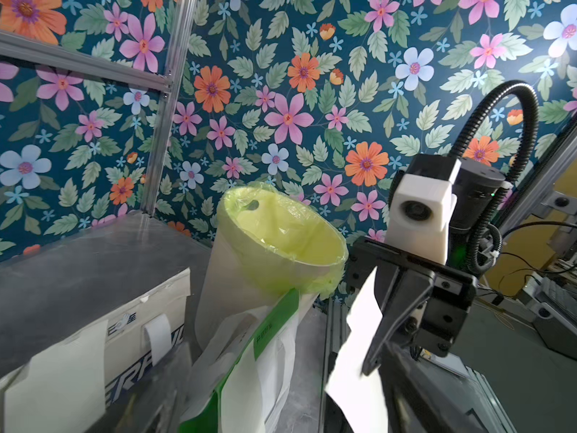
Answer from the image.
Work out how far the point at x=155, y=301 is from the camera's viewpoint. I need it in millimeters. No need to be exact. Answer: Approx. 274 millimeters
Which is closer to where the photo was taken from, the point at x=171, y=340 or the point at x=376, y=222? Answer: The point at x=171, y=340
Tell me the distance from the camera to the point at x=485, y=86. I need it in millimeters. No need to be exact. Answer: Approx. 584 millimeters
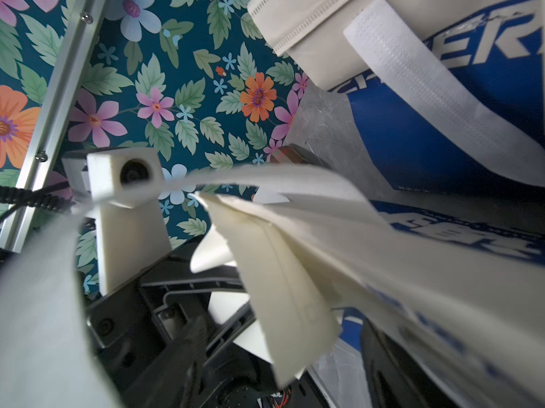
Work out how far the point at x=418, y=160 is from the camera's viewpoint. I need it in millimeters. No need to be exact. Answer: Approx. 208 millimeters
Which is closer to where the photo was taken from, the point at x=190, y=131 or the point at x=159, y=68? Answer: The point at x=159, y=68
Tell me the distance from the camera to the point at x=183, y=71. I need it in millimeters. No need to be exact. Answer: Approx. 462 millimeters
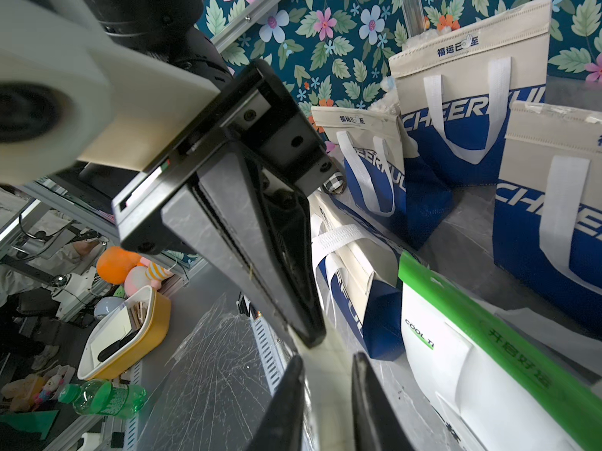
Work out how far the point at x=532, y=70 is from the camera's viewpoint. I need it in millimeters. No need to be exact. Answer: Approx. 315 millimeters
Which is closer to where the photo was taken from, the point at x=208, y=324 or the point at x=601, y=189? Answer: The point at x=601, y=189
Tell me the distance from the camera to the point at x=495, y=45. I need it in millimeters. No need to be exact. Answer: Approx. 319 millimeters
